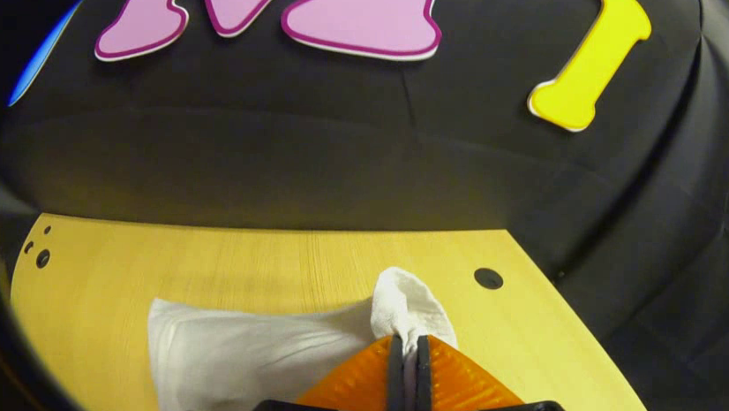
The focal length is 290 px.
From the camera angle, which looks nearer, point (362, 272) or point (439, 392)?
point (439, 392)

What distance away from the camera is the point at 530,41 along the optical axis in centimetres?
22.6

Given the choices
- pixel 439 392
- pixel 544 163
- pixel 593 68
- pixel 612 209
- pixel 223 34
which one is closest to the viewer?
pixel 439 392

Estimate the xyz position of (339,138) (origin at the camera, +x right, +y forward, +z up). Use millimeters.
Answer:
(-29, 301, 83)

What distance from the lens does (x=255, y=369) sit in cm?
20.6

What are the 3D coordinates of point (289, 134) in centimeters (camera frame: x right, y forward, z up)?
(-8.2, 28.7, 8.5)

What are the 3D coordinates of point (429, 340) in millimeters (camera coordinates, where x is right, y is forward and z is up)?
(29, 119, -74)

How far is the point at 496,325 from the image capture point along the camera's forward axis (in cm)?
36.9

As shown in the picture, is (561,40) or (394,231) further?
(394,231)

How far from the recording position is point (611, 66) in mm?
243

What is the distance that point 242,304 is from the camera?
0.325m

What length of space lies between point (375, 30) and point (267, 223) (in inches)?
12.68

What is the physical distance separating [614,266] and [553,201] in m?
0.299

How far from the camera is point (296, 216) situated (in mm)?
403

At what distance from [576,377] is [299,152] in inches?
21.65

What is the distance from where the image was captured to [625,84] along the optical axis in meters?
0.264

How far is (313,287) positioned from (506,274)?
340mm

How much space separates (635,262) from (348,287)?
670mm

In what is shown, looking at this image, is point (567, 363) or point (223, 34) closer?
point (223, 34)

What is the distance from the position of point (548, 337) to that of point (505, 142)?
1.235 ft

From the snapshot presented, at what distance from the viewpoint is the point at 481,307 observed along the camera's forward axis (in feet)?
1.283

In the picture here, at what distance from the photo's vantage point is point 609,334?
1.697 ft

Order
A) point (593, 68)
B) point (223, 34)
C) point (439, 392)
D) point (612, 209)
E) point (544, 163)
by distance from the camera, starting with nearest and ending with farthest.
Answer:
point (439, 392) → point (223, 34) → point (593, 68) → point (544, 163) → point (612, 209)
